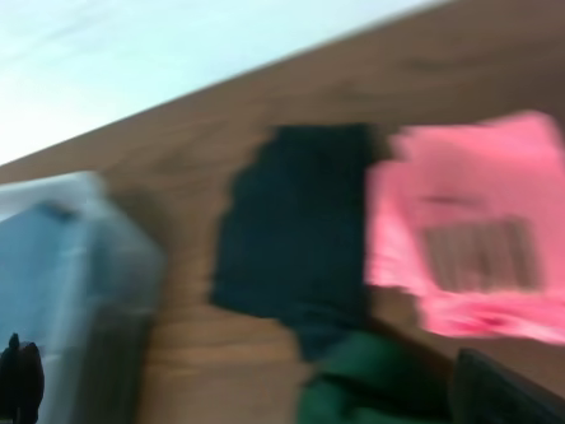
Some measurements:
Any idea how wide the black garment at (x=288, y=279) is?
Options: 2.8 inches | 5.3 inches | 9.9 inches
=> 5.3 inches
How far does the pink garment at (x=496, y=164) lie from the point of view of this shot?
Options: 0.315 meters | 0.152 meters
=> 0.315 meters
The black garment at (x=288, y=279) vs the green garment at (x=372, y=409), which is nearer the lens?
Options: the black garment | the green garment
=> the green garment
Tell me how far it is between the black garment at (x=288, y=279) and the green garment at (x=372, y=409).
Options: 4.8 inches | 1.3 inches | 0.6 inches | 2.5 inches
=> 4.8 inches
